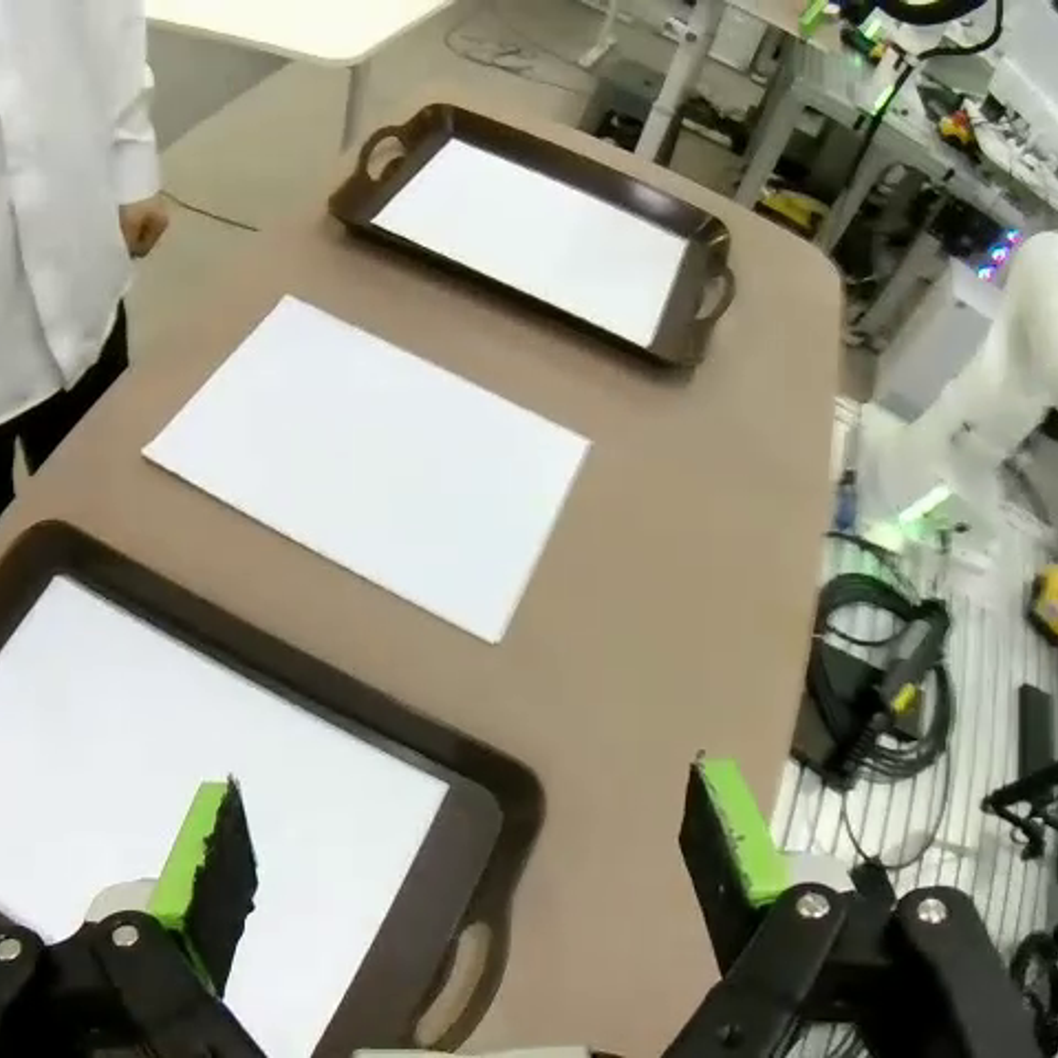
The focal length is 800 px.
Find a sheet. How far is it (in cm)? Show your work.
Location: (373, 461)
Edges: (210, 377), (545, 545)
Apparent size = √((545 - 210)² + (545 - 377)²) = 375 px
Actual size ≈ 30.1 cm
Distance from the camera = focal length × actual size / apparent size = 800 × 30.1 / 375 = 64.2 cm
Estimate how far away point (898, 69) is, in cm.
173.2
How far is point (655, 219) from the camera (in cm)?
85.6
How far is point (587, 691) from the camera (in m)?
0.55
